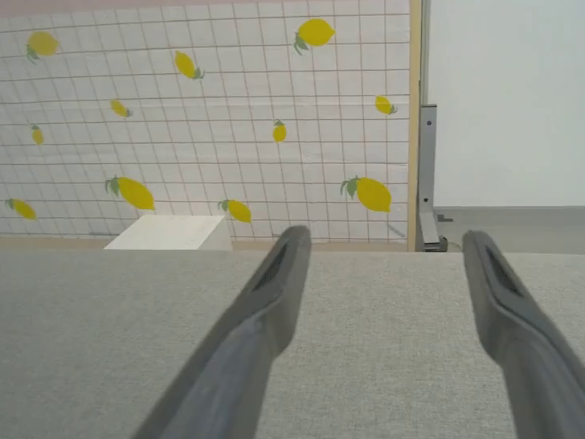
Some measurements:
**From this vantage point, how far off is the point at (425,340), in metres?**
~0.307 m

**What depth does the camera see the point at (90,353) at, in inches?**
~13.9 in

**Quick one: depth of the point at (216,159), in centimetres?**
~98.0 cm

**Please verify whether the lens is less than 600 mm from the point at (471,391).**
yes

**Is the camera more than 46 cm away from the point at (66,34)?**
yes

